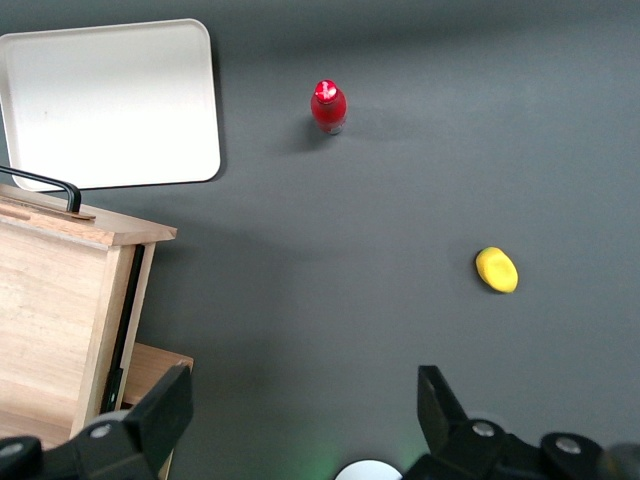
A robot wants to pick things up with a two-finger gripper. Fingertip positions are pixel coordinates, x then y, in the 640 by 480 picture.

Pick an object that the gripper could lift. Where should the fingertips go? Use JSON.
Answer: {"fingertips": [[305, 86], [349, 107]]}

